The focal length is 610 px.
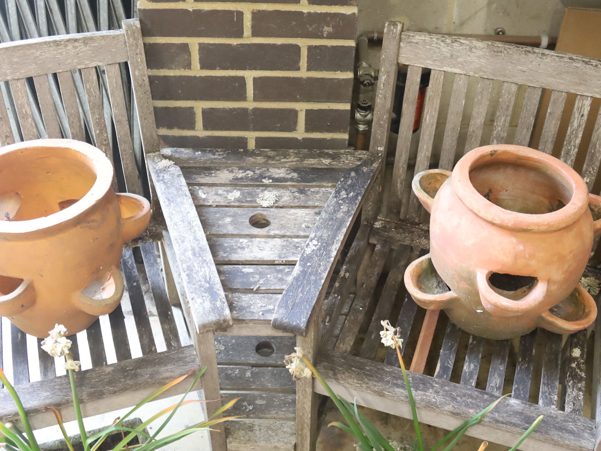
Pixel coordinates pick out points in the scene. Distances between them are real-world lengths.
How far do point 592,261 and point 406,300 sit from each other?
607 mm

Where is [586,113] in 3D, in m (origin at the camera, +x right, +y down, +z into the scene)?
(0.75, -0.30, 1.62)

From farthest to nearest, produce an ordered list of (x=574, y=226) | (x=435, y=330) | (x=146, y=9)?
1. (x=435, y=330)
2. (x=146, y=9)
3. (x=574, y=226)

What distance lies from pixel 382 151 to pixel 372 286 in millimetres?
396

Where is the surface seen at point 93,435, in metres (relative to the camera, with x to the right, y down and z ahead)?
(-0.50, 0.51, 1.45)

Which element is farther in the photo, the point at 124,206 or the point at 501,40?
the point at 501,40

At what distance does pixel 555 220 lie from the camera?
1.30 m

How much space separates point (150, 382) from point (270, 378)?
367mm

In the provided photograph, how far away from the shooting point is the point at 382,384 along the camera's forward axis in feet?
4.72

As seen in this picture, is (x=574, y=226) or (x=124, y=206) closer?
(x=574, y=226)

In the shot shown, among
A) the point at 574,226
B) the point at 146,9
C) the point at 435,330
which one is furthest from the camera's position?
the point at 435,330

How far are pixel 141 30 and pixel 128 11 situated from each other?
0.49 metres

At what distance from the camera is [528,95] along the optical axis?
1.65 metres

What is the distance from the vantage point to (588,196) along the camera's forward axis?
145cm

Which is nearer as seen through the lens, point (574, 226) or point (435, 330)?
point (574, 226)

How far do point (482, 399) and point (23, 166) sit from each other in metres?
1.27

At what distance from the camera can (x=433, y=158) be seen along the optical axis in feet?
7.94

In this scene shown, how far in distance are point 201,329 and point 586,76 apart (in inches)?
45.2

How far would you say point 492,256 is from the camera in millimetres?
1350

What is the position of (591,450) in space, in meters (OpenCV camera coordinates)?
(0.64, 0.50, 1.34)

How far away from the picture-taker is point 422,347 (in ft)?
5.22

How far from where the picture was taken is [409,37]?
1644mm

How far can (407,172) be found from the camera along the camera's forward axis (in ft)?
7.89
